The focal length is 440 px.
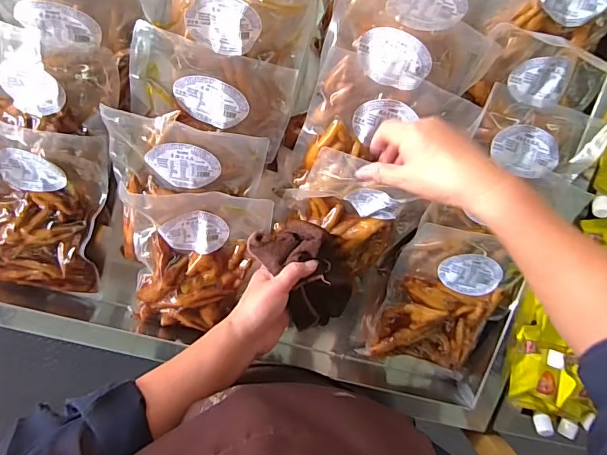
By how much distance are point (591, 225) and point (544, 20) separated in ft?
0.888

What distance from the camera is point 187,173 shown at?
49.9 cm

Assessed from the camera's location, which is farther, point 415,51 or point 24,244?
point 24,244

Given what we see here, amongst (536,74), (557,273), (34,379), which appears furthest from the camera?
(34,379)

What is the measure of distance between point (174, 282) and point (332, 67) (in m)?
0.316

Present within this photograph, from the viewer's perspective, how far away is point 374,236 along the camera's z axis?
543mm

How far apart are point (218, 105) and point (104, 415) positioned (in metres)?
0.313

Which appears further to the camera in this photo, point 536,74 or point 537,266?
point 536,74

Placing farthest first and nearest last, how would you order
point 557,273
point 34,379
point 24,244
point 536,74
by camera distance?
point 34,379 > point 24,244 > point 536,74 > point 557,273

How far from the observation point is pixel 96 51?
0.462m

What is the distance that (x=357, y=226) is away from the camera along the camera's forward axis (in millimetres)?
532

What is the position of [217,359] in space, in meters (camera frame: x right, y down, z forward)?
(-0.085, 0.129, 0.441)

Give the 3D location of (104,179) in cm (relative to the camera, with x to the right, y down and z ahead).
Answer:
(-24.1, -5.8, 52.6)

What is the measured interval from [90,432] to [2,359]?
148.6 cm

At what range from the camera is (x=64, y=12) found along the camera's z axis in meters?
0.423

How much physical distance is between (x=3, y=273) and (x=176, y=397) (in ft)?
1.091

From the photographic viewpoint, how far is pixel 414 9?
0.447 metres

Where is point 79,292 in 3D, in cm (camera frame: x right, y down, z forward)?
(-30.6, 8.8, 60.0)

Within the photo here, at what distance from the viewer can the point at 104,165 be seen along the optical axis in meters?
0.516

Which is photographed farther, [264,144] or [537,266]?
[264,144]

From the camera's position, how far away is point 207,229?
0.512m

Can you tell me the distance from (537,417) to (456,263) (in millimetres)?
269

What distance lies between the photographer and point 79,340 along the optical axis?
568 mm
